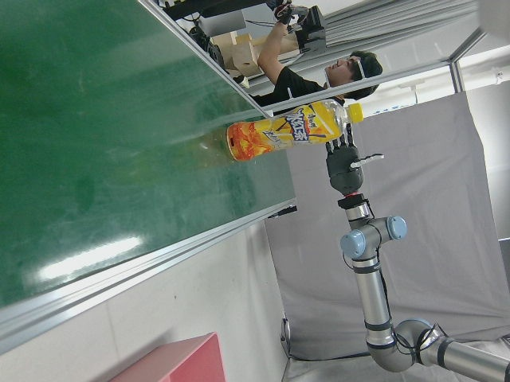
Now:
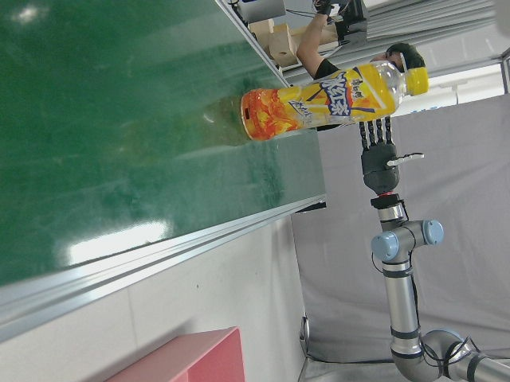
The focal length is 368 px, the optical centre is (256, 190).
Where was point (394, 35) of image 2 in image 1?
[350, 40]
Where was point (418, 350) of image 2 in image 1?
[391, 340]
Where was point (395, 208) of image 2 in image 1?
[361, 207]
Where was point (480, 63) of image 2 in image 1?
[430, 65]
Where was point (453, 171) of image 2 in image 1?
[413, 168]
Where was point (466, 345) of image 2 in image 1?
[435, 331]
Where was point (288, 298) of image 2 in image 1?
[266, 302]
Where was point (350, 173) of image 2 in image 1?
[318, 175]
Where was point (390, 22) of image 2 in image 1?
[347, 28]
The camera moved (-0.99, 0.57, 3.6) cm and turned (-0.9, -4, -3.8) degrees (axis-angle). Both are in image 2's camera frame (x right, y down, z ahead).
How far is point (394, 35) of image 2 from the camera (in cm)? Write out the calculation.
Match in image 1: (350, 40)
Lens distortion: small
Without the rotation = (350, 40) rotated by (0.9, 4, 3.8) degrees = (389, 38)
Parallax in x = 389 - 394 = -5 px, too small to triangulate
Depth by eye ≈ 255.8 cm
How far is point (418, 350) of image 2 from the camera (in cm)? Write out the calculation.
Match in image 1: (391, 340)
Lens distortion: small
Without the rotation = (391, 340) rotated by (0.9, 4, 3.8) degrees = (410, 347)
Parallax in x = 410 - 418 = -8 px, too small to triangulate
Depth by eye ≈ 104.2 cm
